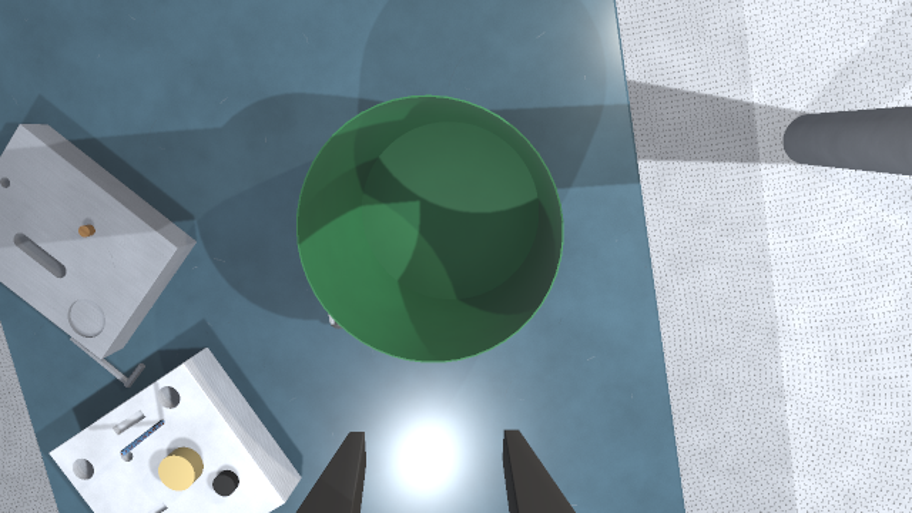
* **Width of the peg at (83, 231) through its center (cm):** 1.0 cm
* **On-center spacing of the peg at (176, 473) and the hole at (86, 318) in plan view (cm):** 15.2 cm
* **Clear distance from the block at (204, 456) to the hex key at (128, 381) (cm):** 0.9 cm
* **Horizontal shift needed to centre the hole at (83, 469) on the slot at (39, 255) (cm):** 19.2 cm
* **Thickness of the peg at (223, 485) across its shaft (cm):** 2.0 cm
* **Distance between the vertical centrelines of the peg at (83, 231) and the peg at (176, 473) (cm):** 21.5 cm
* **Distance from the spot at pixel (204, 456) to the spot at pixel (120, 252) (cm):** 18.8 cm
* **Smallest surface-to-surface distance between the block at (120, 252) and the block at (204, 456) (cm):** 4.2 cm
